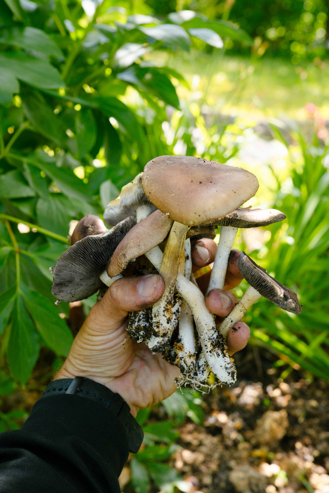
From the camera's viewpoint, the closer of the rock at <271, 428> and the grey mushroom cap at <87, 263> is the grey mushroom cap.
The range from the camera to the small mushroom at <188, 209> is 27.5 cm.
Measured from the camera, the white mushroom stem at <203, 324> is 34.9 cm away.
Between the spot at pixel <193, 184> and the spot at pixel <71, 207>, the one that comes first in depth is the spot at pixel <193, 184>.
